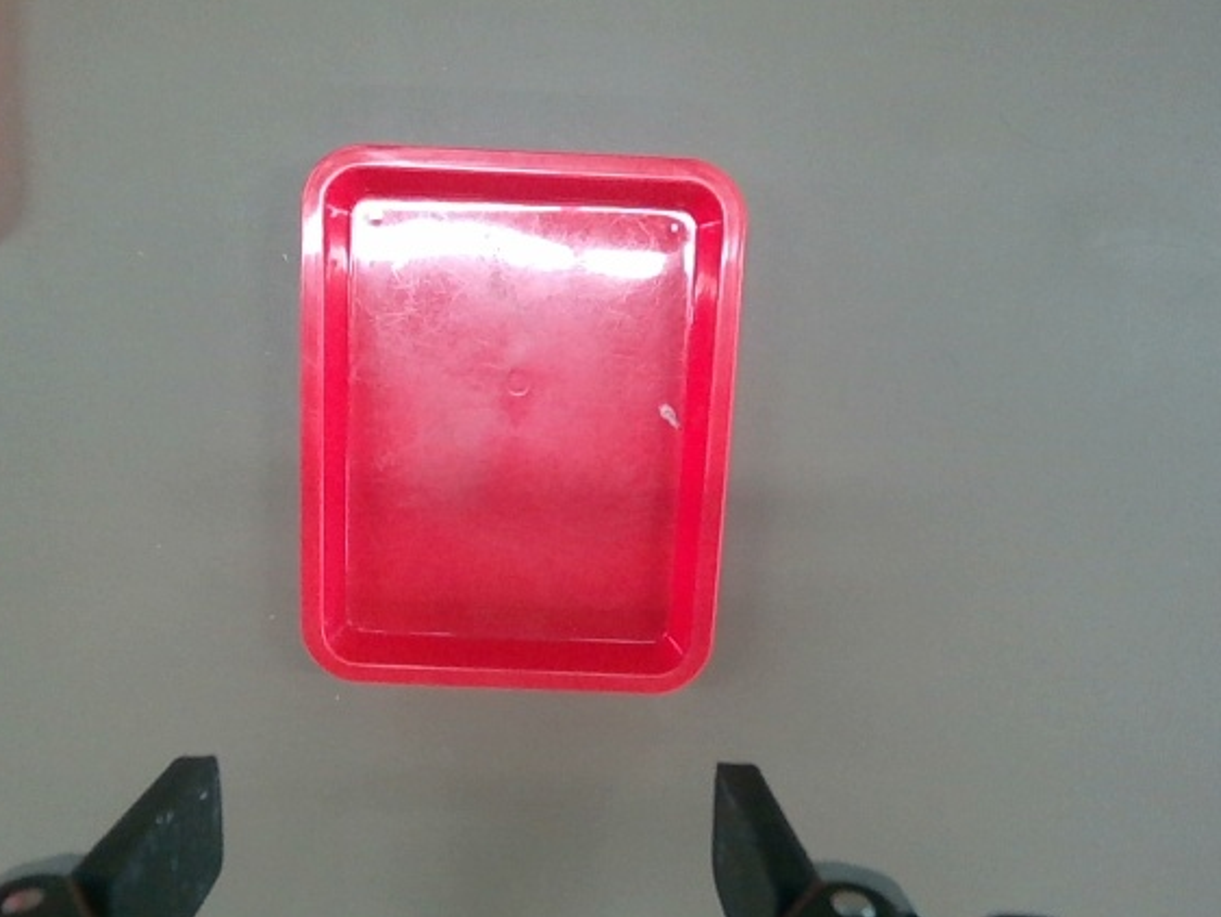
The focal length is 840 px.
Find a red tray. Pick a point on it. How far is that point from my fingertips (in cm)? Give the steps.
Where the fingertips would meet: at (476, 781), depth ≈ 16.4 cm
Red tray: at (522, 313), depth ≈ 53.5 cm
Forward = object depth - fingertip depth = 53.5 - 16.4 = 37.1 cm
Right of the fingertips ≈ 0.5 cm
Down from the fingertips ≈ -16.2 cm
Straight-line distance = √(forward² + right² + down²) = √(37.1² + 0.5² + (-16.2)²) = 40.5 cm
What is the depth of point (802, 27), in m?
0.51
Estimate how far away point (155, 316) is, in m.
0.54
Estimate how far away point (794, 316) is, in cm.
53.5
